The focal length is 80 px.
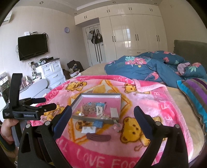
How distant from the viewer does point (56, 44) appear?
1.745m

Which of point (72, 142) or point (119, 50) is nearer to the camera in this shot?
point (72, 142)

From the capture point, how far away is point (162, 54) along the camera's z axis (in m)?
0.865

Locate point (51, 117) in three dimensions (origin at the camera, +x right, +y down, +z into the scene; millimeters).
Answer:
(-323, 206, 394)

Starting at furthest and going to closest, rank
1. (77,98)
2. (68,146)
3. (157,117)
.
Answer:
(77,98) → (157,117) → (68,146)

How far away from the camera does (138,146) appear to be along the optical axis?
0.207 meters

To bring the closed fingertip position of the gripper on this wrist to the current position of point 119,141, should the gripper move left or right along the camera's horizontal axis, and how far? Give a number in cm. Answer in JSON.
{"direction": "right", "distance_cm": 6.4}

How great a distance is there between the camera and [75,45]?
8.493 ft

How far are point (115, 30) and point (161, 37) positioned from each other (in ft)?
5.417

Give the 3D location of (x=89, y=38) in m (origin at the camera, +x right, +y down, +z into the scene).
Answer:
(-0.589, -2.031, 3.057)

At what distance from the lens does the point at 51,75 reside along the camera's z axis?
54.56 inches

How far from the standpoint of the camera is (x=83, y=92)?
67.1cm

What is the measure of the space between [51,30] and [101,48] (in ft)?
7.311

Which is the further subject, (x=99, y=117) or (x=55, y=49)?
(x=55, y=49)

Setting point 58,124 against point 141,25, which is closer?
point 58,124

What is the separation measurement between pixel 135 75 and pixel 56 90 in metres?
0.757

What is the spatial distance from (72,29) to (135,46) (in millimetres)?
2376

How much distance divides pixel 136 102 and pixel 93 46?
3403 mm

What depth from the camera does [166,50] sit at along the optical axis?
194.7cm

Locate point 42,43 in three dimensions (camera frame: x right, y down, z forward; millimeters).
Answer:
(-1358, -937, 1197)

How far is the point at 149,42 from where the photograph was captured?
2074mm

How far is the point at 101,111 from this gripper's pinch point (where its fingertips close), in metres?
0.293

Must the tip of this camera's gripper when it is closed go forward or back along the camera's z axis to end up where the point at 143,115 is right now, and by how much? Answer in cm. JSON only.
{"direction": "back", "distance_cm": 4.7}

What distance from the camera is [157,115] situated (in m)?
0.323

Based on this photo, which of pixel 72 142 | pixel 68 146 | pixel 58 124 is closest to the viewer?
pixel 58 124

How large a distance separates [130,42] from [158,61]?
2176 mm

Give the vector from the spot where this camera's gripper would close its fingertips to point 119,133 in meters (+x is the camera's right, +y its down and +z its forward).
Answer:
(0.069, 0.175, 0.161)
